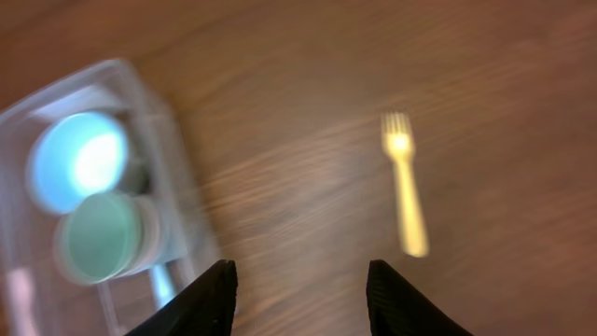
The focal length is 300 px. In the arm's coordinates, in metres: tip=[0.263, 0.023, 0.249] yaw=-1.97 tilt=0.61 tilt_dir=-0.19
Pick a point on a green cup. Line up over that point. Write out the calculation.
Green cup: at (98, 233)
Going straight down, the gripper lands at: (329, 235)
Offset right in the picture ≈ -0.200 m
Offset up in the picture ≈ 0.004 m
Picture right, in the arm's axes = (cos(yaw), sin(yaw)) = (cos(-1.97), sin(-1.97)) = (-0.389, -0.921)
Picture up, in the arm's axes = (-sin(yaw), cos(yaw)) = (0.921, -0.389)
Move = offset right * picture right + offset up * picture up = -0.200 * (-0.389, -0.921) + 0.004 * (0.921, -0.389) = (0.081, 0.183) m
Goal = tip + move = (0.263, 0.023) + (0.081, 0.183) = (0.344, 0.206) m
Length of the move = sqrt(0.081^2 + 0.183^2) = 0.200 m
Lined up before moving (within 0.02 m)? 0.200 >= 0.02, so no
